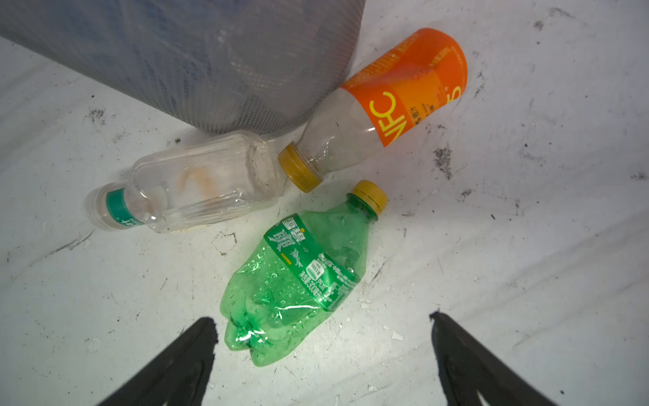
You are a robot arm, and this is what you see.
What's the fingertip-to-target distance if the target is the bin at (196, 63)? 12.5 cm
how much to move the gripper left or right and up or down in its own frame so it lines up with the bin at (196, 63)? 5.8 cm left, then 9.1 cm up
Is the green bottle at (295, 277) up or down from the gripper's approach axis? down
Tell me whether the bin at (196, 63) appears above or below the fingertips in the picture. above
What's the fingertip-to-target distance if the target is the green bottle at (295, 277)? 7.6 cm
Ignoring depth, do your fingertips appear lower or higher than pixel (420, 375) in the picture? higher
